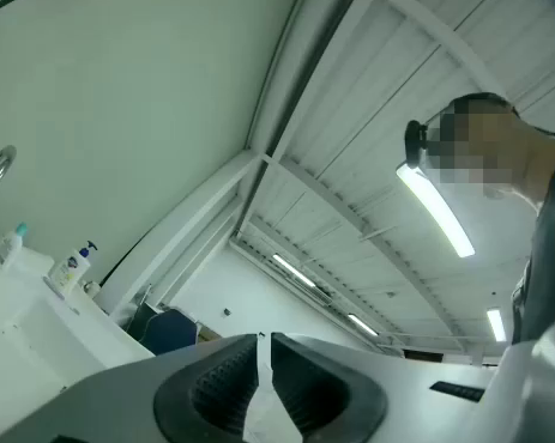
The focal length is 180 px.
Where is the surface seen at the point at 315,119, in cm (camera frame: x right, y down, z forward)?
(38.2, -101.1, 169.1)

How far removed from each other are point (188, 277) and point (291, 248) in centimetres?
200.8

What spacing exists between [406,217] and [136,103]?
2443mm

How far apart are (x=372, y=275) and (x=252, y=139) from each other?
9.313ft

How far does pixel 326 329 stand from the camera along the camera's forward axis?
4.20 meters

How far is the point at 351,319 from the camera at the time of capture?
4063 mm

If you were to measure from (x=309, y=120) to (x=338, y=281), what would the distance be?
3.11 metres

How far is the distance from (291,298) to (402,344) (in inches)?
127.07

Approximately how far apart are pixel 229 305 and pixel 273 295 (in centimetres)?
111.4

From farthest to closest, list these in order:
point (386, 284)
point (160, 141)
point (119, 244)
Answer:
point (386, 284) > point (119, 244) > point (160, 141)

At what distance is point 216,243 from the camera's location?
10.315 feet

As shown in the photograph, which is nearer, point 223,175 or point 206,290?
point 223,175

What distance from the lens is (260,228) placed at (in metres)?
3.50

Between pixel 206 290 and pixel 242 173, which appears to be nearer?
pixel 242 173

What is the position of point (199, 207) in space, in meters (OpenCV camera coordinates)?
(-0.682, -0.134, 1.512)

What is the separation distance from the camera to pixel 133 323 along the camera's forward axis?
3.905ft

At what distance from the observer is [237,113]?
1.33 meters

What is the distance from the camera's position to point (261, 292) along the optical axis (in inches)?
161.28

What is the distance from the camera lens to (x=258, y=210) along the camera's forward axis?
11.095ft

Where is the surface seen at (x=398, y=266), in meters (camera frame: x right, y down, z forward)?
(1.651, 0.559, 2.170)

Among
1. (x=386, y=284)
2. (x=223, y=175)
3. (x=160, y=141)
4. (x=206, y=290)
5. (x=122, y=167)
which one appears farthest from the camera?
(x=206, y=290)

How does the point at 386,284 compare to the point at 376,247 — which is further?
the point at 386,284

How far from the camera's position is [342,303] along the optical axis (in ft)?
12.84
